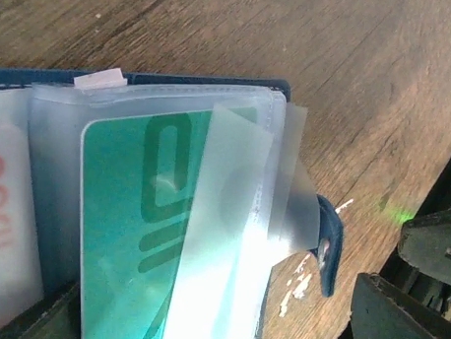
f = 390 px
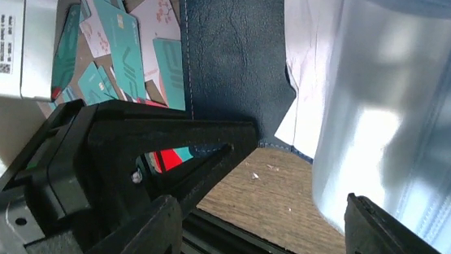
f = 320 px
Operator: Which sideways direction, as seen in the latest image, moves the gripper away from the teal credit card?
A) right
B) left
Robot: A)
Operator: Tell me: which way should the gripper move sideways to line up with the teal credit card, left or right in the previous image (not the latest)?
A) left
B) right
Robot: A)
